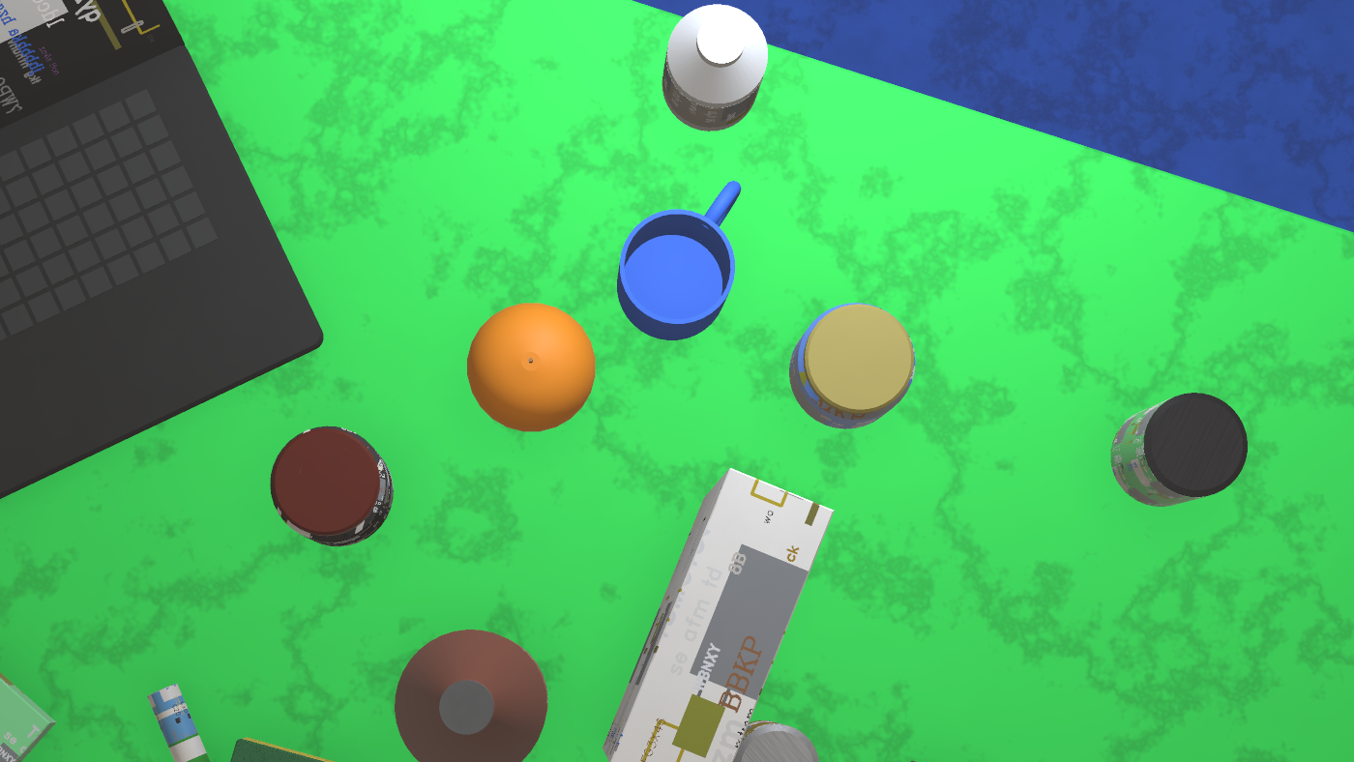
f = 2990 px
distance camera to the jar located at (332, 486): 1.86 m
nearer item, the bottle located at (471, 699) vs the spot at pixel (142, 259): the bottle located at (471, 699)
direct distance the bottle located at (471, 699)–the spot at pixel (634, 498): 0.35 m
depth at the spot at pixel (848, 28): 2.90 m
